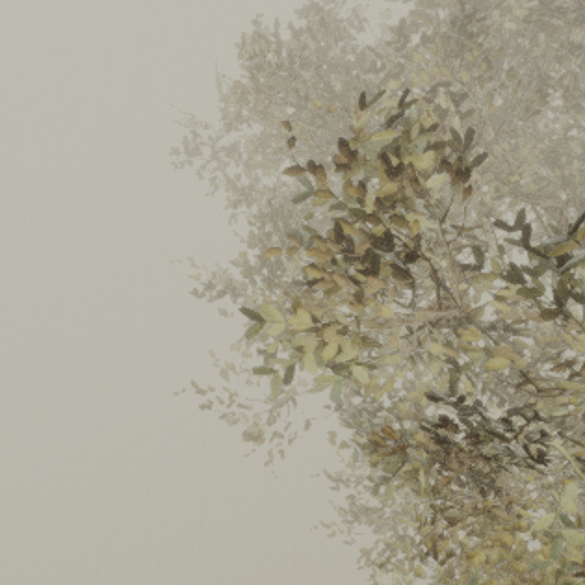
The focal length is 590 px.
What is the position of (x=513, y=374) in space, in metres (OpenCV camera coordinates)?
(2.35, 0.89, 6.96)

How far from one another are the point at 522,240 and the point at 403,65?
3.78 meters

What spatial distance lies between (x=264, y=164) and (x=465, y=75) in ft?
13.1

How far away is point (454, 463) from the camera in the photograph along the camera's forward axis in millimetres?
4039

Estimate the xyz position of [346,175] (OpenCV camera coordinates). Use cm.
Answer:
(32, -77, 400)

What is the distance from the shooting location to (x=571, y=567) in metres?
4.36

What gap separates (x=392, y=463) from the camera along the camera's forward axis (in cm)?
426

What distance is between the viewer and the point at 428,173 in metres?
4.25

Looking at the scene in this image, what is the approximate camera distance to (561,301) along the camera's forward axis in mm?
3536

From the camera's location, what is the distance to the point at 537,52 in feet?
26.3

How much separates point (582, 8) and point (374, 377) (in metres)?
4.86

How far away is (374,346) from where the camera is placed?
3.78 m

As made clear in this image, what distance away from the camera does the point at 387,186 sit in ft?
11.5

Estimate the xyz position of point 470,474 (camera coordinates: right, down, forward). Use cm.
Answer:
(117, 124, 429)

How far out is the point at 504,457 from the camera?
3895mm

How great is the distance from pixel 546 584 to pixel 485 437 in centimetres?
133
